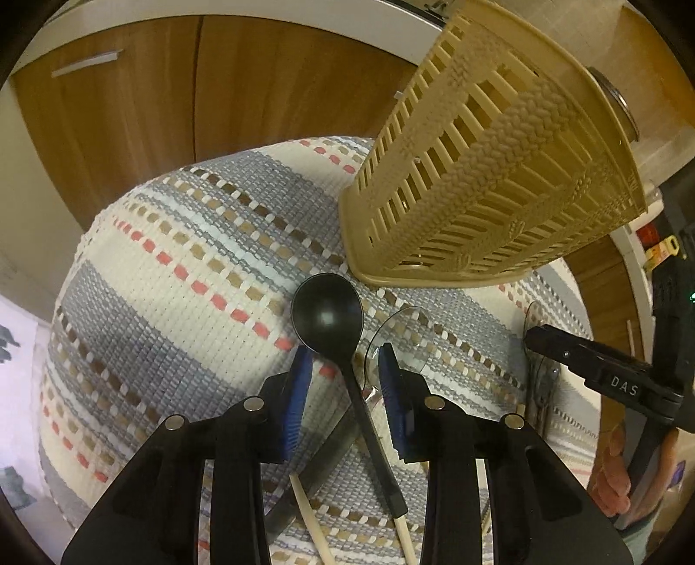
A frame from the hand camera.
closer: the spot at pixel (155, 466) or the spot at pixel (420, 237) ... The spot at pixel (155, 466).
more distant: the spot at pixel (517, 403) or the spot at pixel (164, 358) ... The spot at pixel (517, 403).
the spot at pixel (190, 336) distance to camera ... 11 centimeters.
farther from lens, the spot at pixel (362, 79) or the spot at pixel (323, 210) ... The spot at pixel (362, 79).
